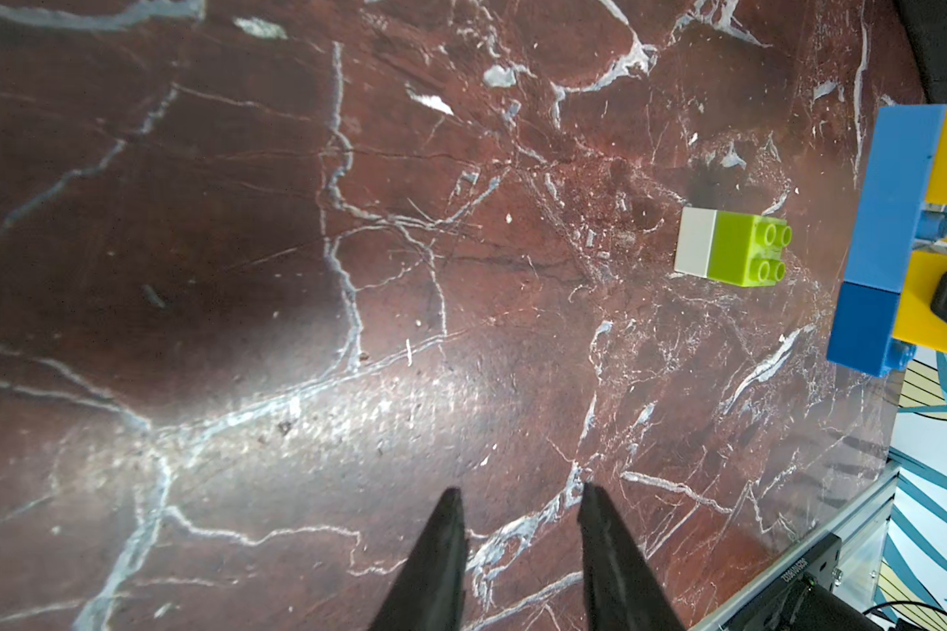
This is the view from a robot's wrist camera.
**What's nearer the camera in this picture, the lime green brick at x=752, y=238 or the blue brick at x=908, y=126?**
the blue brick

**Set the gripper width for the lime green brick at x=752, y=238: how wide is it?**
around 34 mm

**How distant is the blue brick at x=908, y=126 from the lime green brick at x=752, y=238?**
around 66 mm

